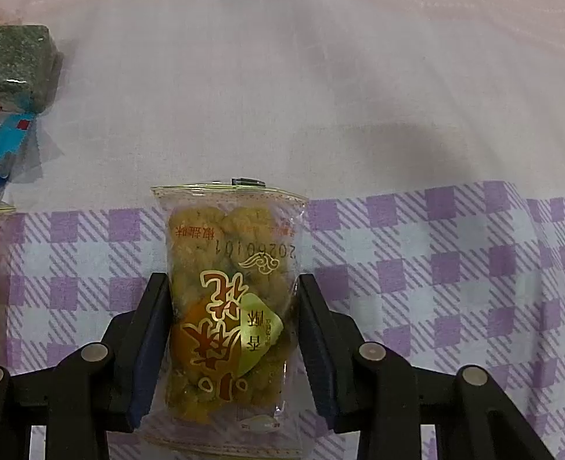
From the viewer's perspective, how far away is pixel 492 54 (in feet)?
0.616

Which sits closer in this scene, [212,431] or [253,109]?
[212,431]

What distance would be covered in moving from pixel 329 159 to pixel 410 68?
7.6 cm

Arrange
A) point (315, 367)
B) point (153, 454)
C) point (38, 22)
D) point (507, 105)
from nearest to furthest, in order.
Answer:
point (315, 367), point (153, 454), point (38, 22), point (507, 105)

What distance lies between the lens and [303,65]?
0.526 feet

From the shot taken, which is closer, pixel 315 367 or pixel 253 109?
pixel 315 367

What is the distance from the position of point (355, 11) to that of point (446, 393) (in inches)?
7.48

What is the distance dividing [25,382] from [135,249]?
0.072 m

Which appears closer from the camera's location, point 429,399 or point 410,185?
point 429,399

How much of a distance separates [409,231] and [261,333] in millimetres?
81

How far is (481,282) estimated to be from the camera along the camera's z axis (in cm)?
14.9

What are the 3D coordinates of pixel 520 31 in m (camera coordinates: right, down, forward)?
(0.194, -0.144, 0.202)

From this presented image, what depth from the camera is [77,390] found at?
0.210ft

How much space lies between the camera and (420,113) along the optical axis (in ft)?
0.540

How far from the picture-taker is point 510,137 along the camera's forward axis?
173 mm

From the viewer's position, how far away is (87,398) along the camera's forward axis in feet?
0.207

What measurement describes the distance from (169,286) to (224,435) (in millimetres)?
56

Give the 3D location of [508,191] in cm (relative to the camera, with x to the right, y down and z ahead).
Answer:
(11.5, -1.6, 15.5)

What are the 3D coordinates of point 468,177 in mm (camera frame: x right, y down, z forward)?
(93, -23, 161)

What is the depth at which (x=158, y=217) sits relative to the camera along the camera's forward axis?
13.5cm

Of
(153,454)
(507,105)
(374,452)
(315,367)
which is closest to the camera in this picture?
(374,452)

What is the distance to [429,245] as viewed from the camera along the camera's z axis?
0.150m

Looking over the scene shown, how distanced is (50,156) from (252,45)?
11.0 centimetres
